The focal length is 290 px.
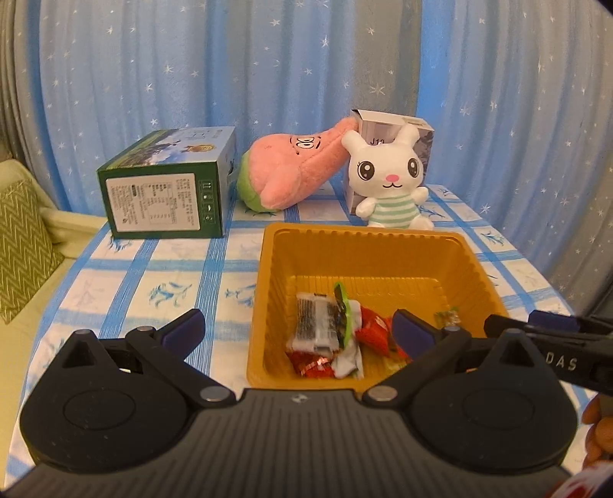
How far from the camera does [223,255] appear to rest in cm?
41.7

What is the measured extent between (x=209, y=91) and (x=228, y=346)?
26.54 inches

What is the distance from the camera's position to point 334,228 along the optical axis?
36.0cm

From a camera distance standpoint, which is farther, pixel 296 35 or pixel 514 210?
pixel 514 210

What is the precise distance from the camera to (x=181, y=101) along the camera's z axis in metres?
0.662

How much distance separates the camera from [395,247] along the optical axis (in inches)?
14.44

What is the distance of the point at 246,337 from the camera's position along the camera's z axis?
0.303 metres

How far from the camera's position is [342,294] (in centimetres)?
30.9

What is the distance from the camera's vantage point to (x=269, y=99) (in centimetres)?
67.1

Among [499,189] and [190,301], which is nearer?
[190,301]

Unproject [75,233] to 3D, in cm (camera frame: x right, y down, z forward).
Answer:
(-83.1, -3.2, 82.5)

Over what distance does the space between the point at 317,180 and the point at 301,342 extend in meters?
0.322

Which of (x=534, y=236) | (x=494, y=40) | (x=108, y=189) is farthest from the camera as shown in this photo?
(x=534, y=236)

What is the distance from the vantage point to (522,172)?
0.616m

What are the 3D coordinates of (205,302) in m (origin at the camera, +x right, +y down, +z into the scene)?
(-0.116, 0.075, 0.338)

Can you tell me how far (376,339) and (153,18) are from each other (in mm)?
892

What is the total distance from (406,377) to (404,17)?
0.706 meters

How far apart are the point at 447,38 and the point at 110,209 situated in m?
0.845

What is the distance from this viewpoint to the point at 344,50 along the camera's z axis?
55.8 cm

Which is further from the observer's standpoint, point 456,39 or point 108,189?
point 456,39

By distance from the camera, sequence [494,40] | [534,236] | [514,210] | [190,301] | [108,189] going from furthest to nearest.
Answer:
[534,236]
[514,210]
[494,40]
[108,189]
[190,301]

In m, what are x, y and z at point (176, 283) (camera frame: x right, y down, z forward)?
(-0.166, 0.055, 0.360)
